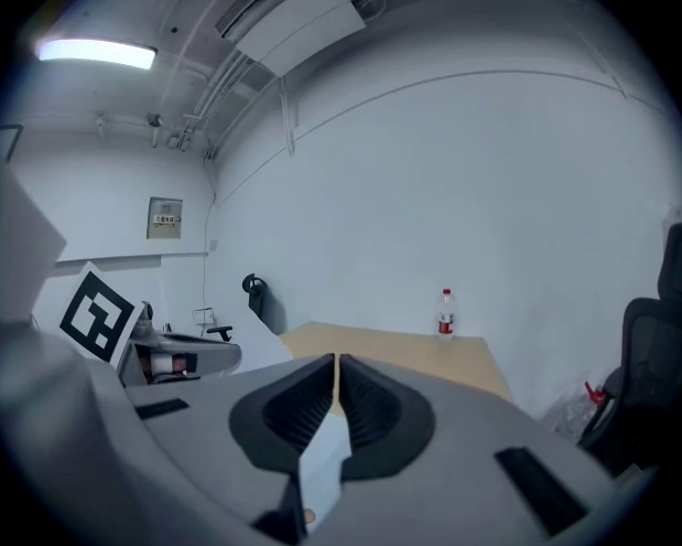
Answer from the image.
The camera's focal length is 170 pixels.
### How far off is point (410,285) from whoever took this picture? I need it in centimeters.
Approx. 76.8 cm

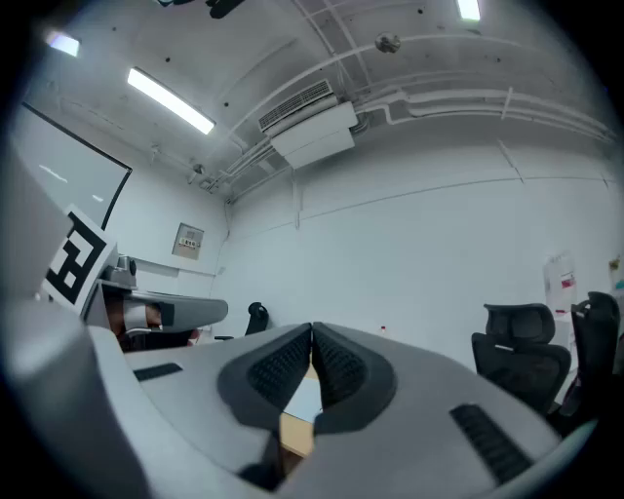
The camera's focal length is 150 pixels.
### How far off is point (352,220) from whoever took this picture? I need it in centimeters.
Approx. 144.4 cm

